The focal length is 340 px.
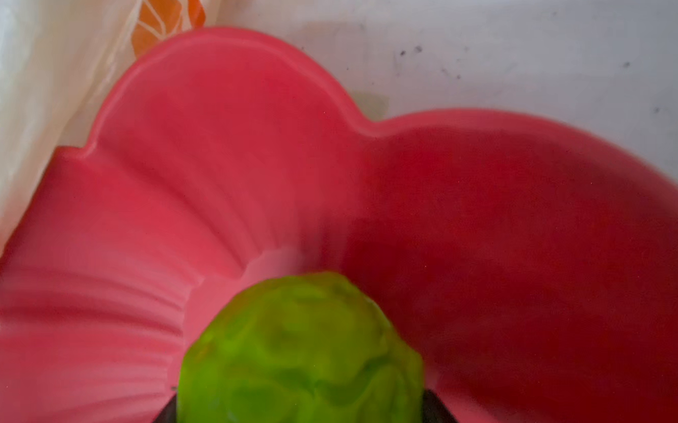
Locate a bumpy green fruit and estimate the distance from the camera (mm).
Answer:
[301, 393], 64 mm

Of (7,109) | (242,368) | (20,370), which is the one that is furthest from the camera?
(20,370)

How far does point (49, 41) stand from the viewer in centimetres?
8.5

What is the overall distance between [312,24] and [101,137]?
0.079 meters

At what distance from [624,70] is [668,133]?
1.9 centimetres

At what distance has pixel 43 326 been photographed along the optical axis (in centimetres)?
11.7

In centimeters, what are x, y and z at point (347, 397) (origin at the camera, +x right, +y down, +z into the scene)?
(0.1, 3.3, 6.6)

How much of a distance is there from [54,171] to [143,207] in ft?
0.093

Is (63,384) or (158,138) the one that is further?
(63,384)

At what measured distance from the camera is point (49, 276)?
11.4 centimetres

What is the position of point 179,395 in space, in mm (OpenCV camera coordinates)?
(-35, 37, 70)

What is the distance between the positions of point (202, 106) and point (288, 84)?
2.6 cm

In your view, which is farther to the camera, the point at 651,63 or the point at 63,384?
the point at 63,384

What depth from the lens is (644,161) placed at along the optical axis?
0.100 m

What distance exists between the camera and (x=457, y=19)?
110 millimetres

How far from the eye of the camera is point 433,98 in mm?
114

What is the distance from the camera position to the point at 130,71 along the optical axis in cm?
8.5

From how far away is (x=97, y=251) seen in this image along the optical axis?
115 millimetres
